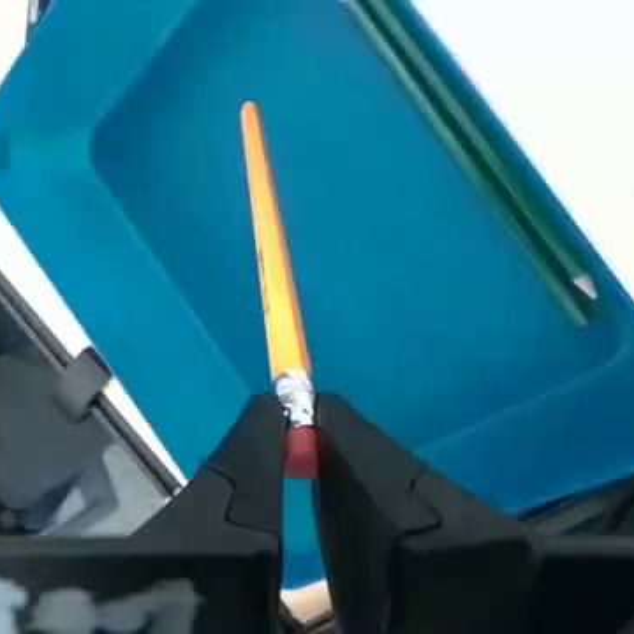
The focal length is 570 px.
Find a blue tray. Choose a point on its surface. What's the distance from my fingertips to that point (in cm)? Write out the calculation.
Where the fingertips would meet: pixel (294, 417), depth ≈ 10.9 cm
Blue tray: pixel (539, 404), depth ≈ 23.8 cm
Ahead = object depth - fingertip depth = 23.8 - 10.9 = 12.9 cm
Right of the fingertips ≈ 11.6 cm
Down from the fingertips ≈ 1.7 cm
Straight-line distance = √(ahead² + right² + down²) = √(12.9² + 11.6² + 1.7²) = 17.4 cm
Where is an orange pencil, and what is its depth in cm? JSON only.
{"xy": [289, 360], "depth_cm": 10.9}
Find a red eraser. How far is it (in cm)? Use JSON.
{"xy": [300, 451], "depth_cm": 9.1}
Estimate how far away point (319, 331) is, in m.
0.282
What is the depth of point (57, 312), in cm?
36.8
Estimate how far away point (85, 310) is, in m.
0.266
